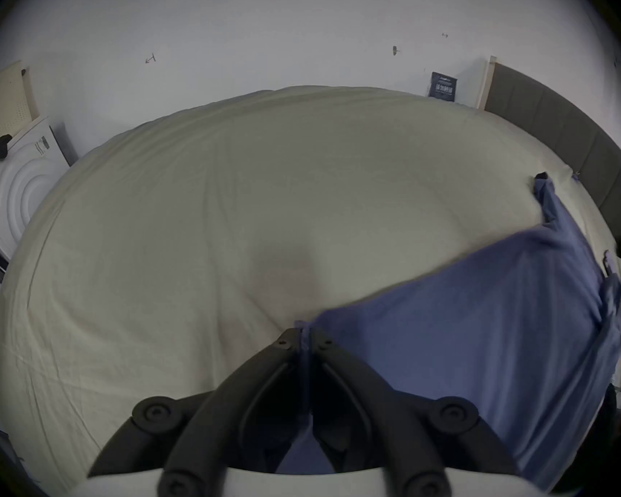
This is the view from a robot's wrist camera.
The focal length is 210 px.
Point (391, 169) has a depth from the camera of 0.227 meters.
Point (123, 239) has a depth from the camera of 0.170 meters.
The photo places point (265, 381) at a depth of 0.063 meters.
Of point (279, 327) and point (244, 196), the one with the larger depth is point (244, 196).
Seen from the camera, point (468, 287) lies at a depth of 0.134 meters.
In camera coordinates, point (271, 94) has a depth of 0.504 meters.
distance from point (391, 169) to point (271, 94) is roughly 0.513 meters
